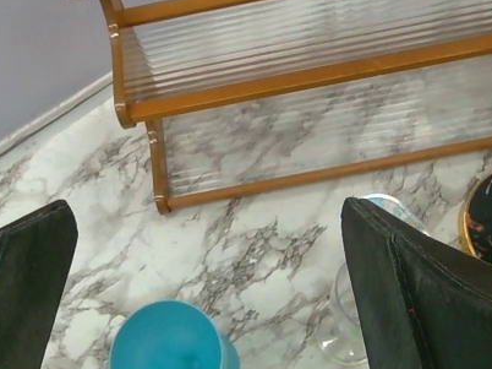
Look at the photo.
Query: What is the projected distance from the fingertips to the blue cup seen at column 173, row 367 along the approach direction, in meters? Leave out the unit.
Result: 0.037
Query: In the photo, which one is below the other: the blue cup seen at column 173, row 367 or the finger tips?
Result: the blue cup seen at column 173, row 367
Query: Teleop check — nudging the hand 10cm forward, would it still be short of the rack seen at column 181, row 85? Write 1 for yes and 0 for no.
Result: 1
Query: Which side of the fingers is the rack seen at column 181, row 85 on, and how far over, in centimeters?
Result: left: 4.1
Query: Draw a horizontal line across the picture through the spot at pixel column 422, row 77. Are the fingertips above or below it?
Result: below
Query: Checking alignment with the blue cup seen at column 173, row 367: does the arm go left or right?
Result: left
